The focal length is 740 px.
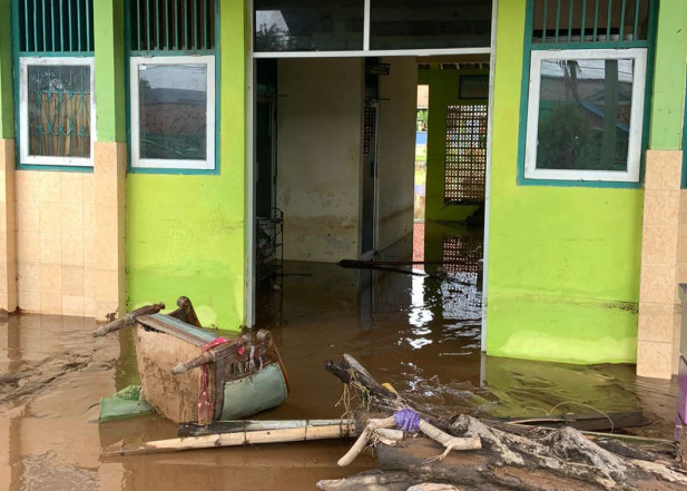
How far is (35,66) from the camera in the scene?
7160mm

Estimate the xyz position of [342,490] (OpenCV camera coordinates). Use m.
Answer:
(-0.01, 1.18, 3.55)

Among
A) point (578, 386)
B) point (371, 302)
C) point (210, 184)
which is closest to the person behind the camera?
point (578, 386)

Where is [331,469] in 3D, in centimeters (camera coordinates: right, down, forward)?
(-7, 121, 401)

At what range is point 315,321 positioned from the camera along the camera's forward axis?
724cm

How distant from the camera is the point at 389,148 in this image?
39.3 feet

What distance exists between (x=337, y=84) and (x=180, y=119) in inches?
148

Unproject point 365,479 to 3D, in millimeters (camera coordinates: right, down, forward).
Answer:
(107, 1123, 3553)

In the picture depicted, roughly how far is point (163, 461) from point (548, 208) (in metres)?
3.61

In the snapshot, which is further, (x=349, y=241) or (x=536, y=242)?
(x=349, y=241)

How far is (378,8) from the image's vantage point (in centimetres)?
631

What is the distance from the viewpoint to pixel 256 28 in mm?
6693

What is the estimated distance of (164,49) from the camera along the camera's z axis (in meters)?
6.80

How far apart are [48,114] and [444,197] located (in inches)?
388

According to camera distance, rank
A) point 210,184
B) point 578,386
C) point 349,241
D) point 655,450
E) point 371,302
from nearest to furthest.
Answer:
1. point 655,450
2. point 578,386
3. point 210,184
4. point 371,302
5. point 349,241

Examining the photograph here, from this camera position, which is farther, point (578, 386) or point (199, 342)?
point (578, 386)

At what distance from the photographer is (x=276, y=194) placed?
419 inches

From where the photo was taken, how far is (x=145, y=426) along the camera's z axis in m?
4.54

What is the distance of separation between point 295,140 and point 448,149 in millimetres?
5751

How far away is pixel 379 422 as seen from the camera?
3587 millimetres

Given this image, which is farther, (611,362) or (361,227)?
(361,227)

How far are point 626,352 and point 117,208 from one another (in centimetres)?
459

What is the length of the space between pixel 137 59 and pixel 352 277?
387cm
